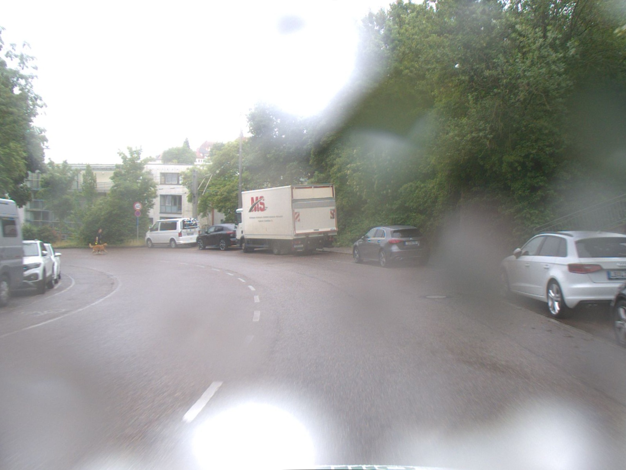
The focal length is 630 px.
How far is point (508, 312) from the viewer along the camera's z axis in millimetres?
10980

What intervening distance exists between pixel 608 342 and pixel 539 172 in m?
13.5

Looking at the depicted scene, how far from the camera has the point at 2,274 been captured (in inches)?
575

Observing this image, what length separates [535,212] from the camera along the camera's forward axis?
21027 mm

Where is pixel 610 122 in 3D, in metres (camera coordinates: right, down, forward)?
(9.76, -3.53, 20.43)

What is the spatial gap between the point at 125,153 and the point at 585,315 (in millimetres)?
43103

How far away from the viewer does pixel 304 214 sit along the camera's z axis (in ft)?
103

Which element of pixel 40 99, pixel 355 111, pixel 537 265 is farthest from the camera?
pixel 355 111

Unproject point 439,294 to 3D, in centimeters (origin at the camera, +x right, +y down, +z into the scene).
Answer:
(280, 125, 1390)

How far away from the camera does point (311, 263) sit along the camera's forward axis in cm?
2590

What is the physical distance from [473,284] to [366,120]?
27.4m

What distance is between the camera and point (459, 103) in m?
22.8

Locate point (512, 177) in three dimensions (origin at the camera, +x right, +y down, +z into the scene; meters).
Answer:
(6.92, -1.91, 21.75)

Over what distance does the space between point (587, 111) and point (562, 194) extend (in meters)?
2.68

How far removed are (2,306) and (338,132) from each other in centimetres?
2856

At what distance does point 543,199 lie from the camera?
2128 cm

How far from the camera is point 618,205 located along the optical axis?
2105 centimetres

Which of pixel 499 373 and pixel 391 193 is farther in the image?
pixel 391 193

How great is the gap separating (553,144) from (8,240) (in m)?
16.6

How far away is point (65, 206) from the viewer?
5352 centimetres

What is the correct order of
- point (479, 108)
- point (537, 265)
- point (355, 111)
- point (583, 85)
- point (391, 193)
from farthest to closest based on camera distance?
point (355, 111), point (391, 193), point (583, 85), point (479, 108), point (537, 265)

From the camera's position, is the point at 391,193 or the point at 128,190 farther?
the point at 128,190

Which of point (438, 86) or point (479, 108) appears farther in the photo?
point (438, 86)
